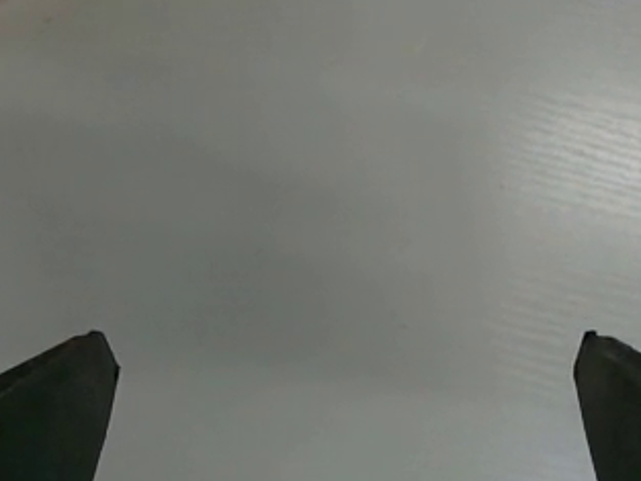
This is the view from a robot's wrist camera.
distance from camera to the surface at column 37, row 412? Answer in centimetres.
12.0
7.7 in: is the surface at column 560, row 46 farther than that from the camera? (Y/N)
Y
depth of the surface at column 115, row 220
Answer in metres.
0.280
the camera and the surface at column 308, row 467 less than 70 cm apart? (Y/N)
Y
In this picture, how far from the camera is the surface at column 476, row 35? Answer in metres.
0.255
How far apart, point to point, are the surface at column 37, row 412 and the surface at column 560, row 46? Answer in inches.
7.8
